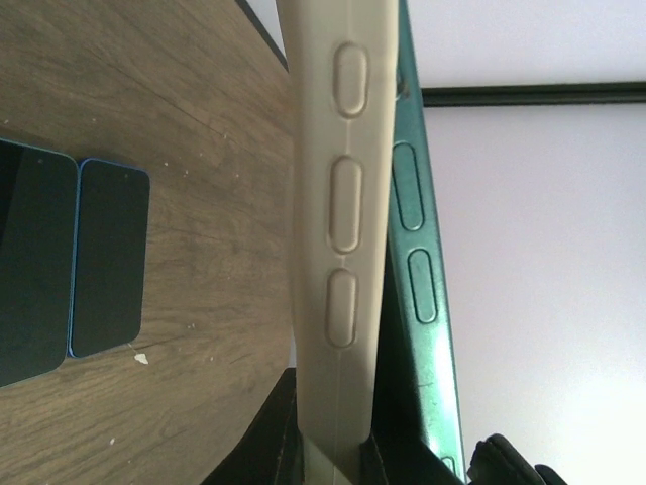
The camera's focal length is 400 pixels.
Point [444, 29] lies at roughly 571 mm from the camera.
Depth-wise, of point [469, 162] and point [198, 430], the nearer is point [198, 430].
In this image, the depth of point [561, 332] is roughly 686 mm.
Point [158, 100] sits 361 mm from the camera.
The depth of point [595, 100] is 696 mm.
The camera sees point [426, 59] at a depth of 656 mm.
